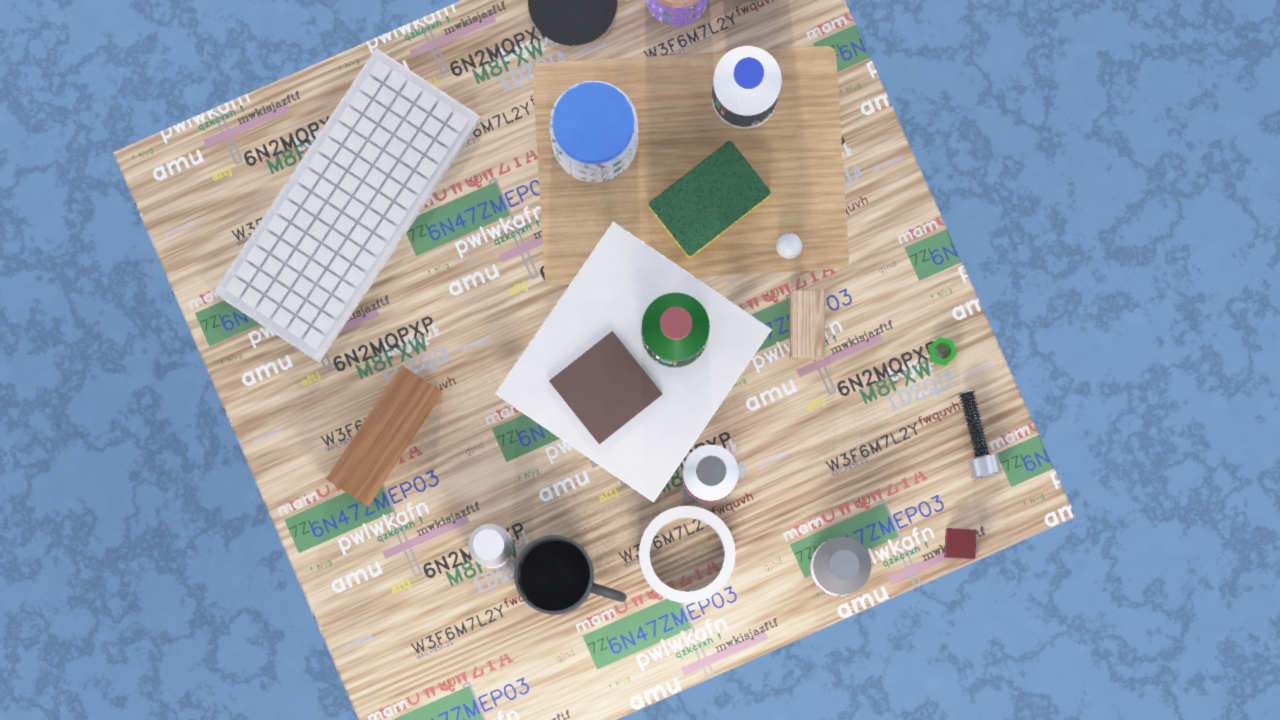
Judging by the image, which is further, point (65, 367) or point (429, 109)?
point (65, 367)

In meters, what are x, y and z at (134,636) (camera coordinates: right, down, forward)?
(-0.591, 0.323, 4.589)

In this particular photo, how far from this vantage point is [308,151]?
4011mm

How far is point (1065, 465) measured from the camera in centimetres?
460.2

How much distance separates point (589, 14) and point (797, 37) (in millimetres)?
215

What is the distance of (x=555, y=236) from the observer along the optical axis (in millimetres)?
4018

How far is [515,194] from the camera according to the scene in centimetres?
402.1

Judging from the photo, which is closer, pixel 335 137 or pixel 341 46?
pixel 335 137

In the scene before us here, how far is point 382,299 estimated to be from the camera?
13.168 ft

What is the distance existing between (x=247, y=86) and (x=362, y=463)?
823 mm

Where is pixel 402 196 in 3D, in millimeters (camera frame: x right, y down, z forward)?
(-242, -167, 4004)

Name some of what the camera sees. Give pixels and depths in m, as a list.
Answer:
- mug (557, 576): 3.989 m

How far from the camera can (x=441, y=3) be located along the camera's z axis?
4.643 meters

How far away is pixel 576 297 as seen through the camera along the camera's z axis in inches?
150.12

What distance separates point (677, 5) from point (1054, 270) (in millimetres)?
873

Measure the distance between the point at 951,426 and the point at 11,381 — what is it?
121.9 cm

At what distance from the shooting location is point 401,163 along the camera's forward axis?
157.87 inches
